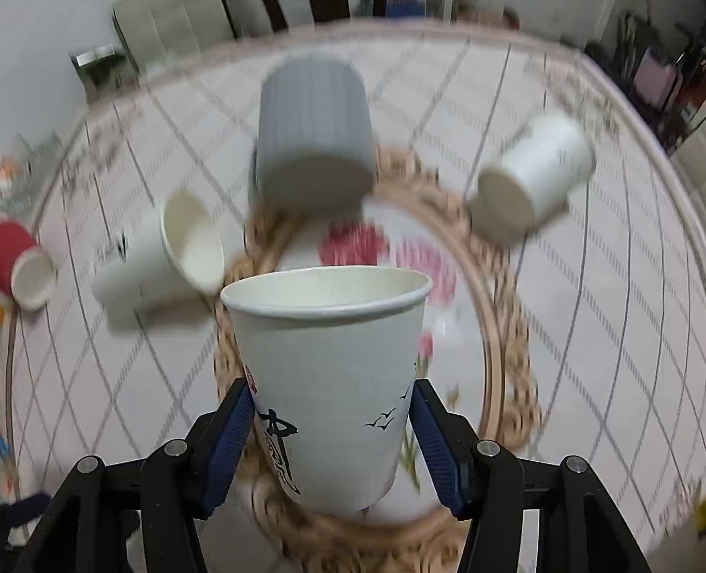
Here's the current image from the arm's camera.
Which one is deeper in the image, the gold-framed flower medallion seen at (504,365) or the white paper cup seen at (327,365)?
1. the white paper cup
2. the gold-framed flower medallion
2. the gold-framed flower medallion
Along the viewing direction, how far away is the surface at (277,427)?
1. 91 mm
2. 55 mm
1. 91 mm
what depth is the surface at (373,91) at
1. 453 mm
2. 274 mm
2. 274 mm
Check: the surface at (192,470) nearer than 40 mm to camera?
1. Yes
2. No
2. No
